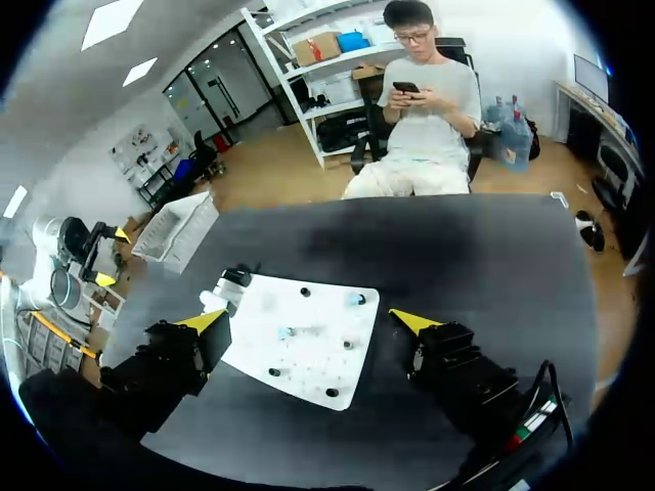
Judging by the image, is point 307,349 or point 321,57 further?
point 321,57

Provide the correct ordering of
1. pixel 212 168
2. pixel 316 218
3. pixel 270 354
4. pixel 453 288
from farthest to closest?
1. pixel 212 168
2. pixel 316 218
3. pixel 270 354
4. pixel 453 288

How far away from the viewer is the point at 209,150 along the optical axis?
118.70 inches

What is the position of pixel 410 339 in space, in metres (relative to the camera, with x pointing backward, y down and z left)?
(-0.074, 0.040, -0.038)

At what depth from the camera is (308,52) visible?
3.755 ft

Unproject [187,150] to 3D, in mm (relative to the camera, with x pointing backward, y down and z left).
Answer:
(-3865, -1923, 2795)

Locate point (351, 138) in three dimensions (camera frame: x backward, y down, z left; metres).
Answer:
(-1.796, -0.905, -0.324)

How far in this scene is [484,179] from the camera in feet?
3.949

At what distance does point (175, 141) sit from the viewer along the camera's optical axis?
140.86 inches

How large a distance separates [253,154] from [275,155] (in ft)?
2.158

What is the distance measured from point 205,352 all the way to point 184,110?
207.43 inches

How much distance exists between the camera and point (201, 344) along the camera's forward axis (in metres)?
0.071

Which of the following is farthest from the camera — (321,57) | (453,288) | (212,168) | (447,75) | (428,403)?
(212,168)

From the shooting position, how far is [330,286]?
29.8cm

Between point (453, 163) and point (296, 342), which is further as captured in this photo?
point (453, 163)

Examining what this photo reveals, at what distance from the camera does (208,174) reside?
10.474ft

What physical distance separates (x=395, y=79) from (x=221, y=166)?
123.06 inches

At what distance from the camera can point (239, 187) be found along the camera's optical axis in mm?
2487

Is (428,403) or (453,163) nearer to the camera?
(428,403)

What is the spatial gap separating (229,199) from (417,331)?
2.574 m

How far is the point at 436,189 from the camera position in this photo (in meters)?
0.711

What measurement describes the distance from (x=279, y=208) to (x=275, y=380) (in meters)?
0.366

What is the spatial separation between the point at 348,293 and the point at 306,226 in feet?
0.573
